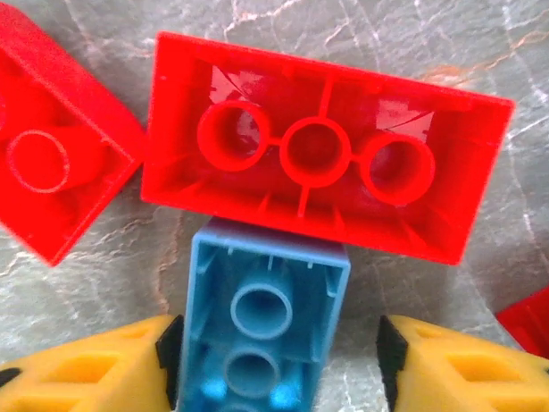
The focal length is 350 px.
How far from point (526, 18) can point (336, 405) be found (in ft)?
0.369

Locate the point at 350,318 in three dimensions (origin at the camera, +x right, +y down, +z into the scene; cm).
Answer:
(2.1, 3.1, 9.8)

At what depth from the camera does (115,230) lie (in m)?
0.097

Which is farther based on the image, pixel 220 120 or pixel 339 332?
pixel 339 332

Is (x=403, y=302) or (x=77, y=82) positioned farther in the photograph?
(x=403, y=302)

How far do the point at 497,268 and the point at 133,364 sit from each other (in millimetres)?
89

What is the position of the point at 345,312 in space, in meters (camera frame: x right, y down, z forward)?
(0.020, 0.030, 0.097)

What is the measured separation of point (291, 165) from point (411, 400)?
0.186 ft

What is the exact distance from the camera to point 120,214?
96 mm

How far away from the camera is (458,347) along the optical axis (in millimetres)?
71

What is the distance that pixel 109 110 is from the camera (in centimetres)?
7.4

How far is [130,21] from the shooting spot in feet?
0.270

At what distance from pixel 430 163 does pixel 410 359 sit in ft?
0.141

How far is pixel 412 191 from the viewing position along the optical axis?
0.217 feet

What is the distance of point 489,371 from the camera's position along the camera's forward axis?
0.070 meters

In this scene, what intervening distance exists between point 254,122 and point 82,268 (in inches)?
2.59

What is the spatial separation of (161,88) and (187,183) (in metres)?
0.023

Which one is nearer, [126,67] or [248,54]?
[248,54]

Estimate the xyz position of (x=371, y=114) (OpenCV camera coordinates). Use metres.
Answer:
(0.023, -0.021, 0.081)

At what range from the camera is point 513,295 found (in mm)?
91

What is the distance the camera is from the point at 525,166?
3.25 inches
